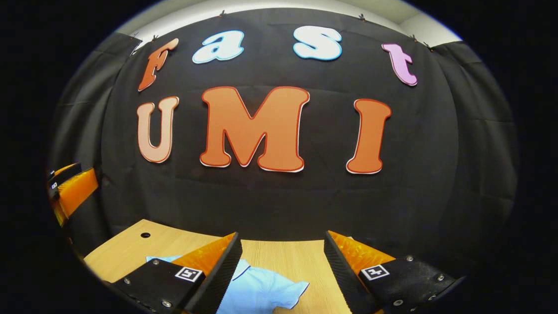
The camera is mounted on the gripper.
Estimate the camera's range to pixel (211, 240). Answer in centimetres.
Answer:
approximately 54.0 cm
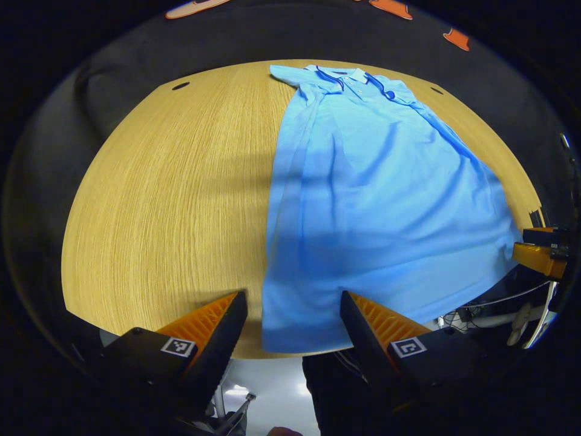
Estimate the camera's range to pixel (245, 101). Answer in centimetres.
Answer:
approximately 27.2 cm
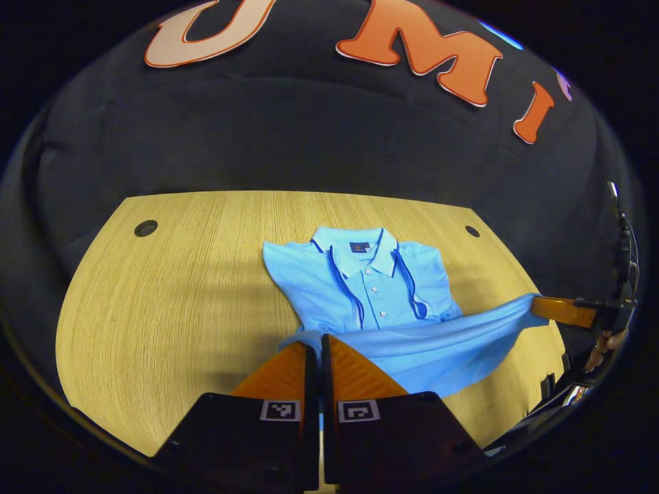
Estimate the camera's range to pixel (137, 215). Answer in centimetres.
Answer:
approximately 36.0 cm
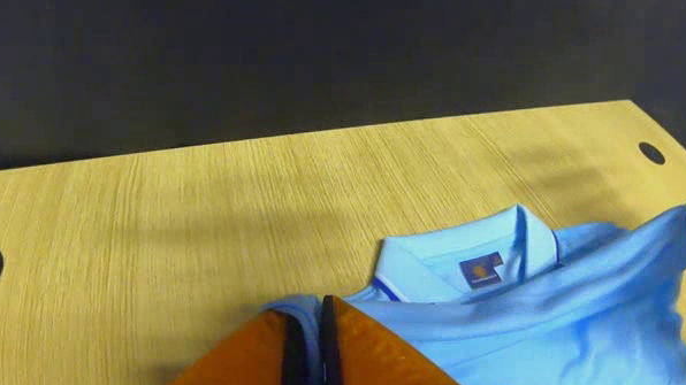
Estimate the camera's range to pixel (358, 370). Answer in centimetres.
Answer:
approximately 9.6 cm
